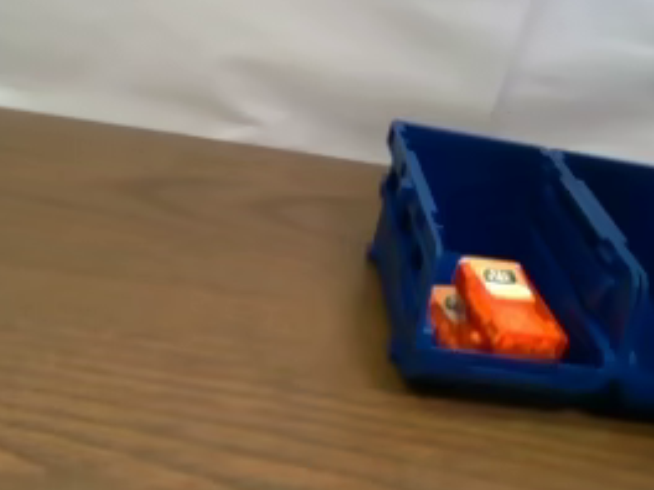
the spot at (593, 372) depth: 379 mm
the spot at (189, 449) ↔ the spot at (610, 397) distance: 205 mm
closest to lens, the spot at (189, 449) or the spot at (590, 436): the spot at (189, 449)
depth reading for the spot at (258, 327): 416 mm
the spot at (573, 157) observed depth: 502 mm
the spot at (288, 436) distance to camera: 350 mm
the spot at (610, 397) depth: 394 mm
